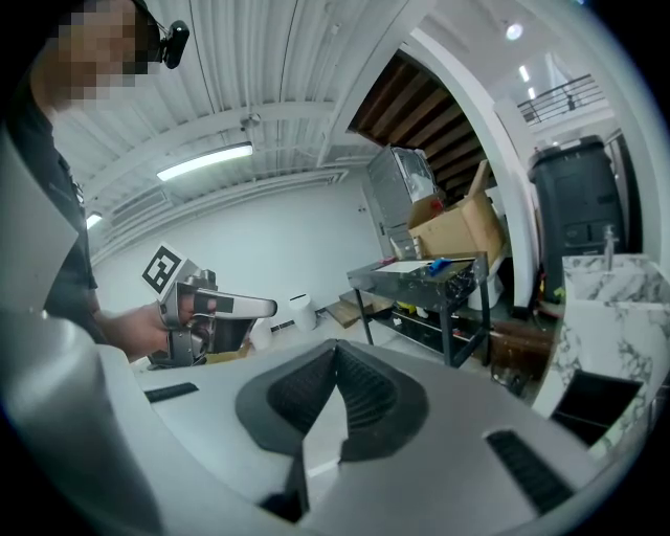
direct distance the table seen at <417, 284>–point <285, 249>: 2.49 metres
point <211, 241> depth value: 2.37 metres
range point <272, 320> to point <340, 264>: 1.68 metres
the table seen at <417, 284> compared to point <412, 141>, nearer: the table seen at <417, 284>
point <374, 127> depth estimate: 1.81 metres
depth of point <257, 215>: 2.65 metres
